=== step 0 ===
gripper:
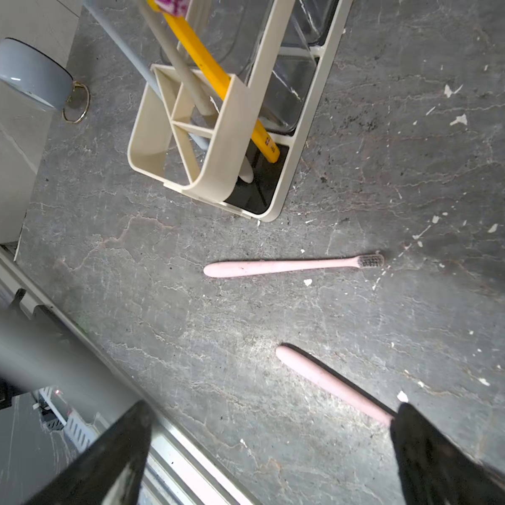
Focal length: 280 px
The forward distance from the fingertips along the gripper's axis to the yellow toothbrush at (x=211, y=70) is 0.13 metres.
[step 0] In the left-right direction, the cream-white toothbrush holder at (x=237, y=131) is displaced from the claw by 0.03 metres left.
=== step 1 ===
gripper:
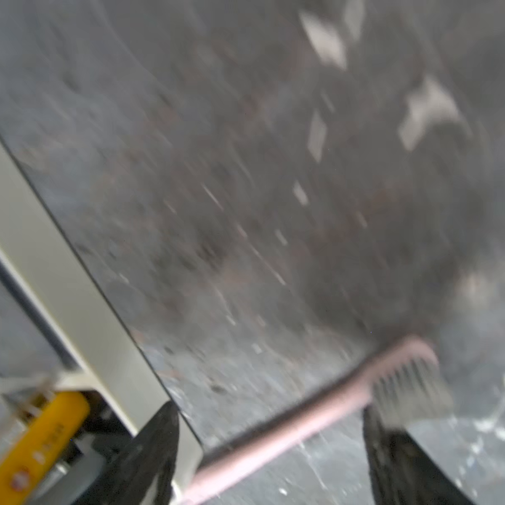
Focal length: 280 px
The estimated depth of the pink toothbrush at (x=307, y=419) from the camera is 0.11 metres.
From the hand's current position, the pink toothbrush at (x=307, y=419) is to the right.
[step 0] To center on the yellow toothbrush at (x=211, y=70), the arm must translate left.
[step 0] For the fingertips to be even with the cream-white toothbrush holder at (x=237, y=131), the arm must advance 0.14 metres.
